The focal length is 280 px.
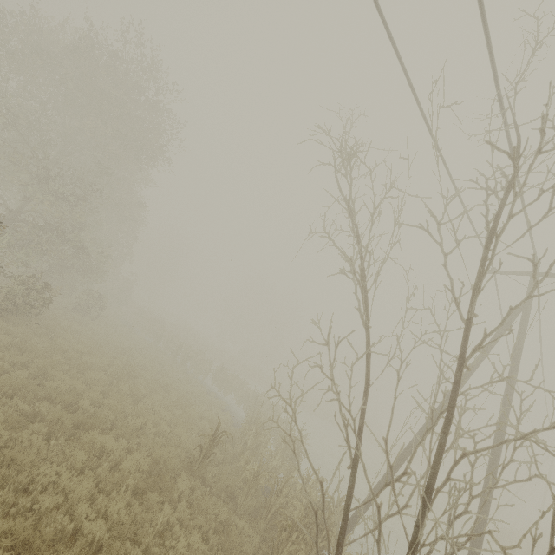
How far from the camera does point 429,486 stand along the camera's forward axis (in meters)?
3.76

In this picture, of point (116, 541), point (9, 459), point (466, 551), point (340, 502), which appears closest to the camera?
point (116, 541)

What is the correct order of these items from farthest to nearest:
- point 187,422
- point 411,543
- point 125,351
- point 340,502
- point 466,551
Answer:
point 466,551
point 125,351
point 187,422
point 340,502
point 411,543

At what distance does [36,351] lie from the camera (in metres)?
11.2

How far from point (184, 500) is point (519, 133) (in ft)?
37.1

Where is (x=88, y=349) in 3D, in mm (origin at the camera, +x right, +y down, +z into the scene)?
(-9319, 3578, 13711)

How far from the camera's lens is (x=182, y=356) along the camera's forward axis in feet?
79.5

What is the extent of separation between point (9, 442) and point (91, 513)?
2599 millimetres

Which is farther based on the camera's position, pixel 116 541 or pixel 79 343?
pixel 79 343

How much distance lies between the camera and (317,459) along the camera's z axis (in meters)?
19.9

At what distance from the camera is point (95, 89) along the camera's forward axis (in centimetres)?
1667

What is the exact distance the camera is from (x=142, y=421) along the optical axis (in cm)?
974

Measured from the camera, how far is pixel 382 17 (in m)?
5.05

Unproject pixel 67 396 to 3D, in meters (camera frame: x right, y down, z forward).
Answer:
(-6.59, 3.74, 8.70)

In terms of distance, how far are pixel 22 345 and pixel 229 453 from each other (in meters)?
9.13

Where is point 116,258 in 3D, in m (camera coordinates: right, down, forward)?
(-17.52, -2.03, 30.22)

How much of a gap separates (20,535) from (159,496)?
313 cm

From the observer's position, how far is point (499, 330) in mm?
10086

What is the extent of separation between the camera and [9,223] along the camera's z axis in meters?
18.1

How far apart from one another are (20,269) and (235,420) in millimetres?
22713

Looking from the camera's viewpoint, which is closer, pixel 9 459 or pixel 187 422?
pixel 9 459

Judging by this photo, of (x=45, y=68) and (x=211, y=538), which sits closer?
(x=211, y=538)

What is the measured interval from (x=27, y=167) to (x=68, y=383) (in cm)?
1531
